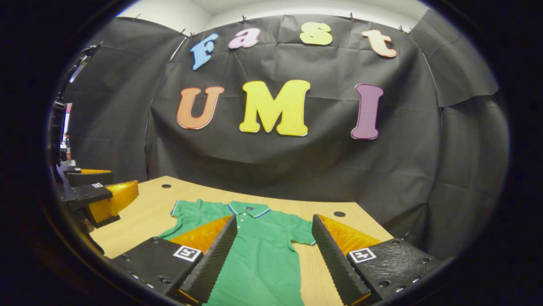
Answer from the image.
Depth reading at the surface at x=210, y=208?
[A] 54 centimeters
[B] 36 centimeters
[A]
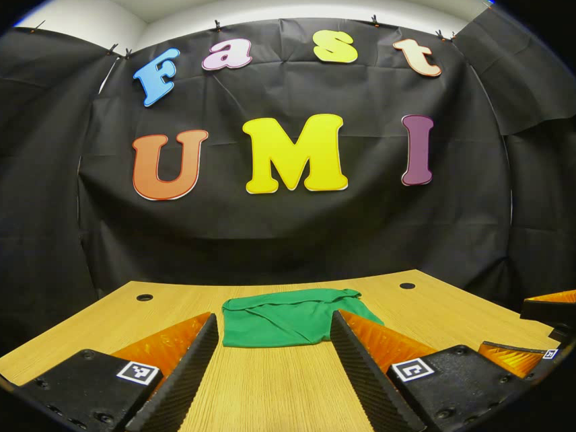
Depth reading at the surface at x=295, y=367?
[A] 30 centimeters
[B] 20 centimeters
[A]
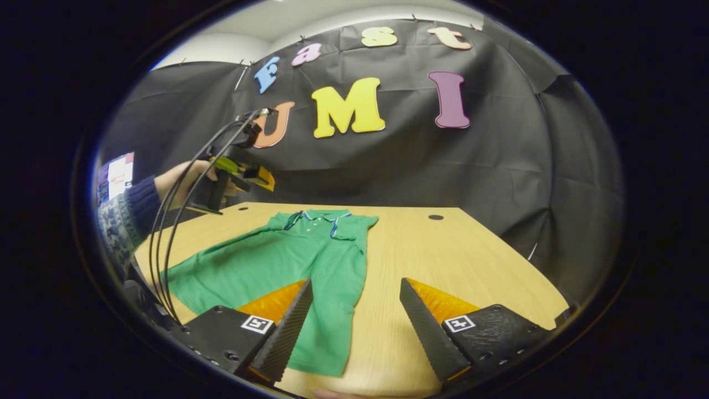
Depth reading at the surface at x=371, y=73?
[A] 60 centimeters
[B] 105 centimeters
[A]
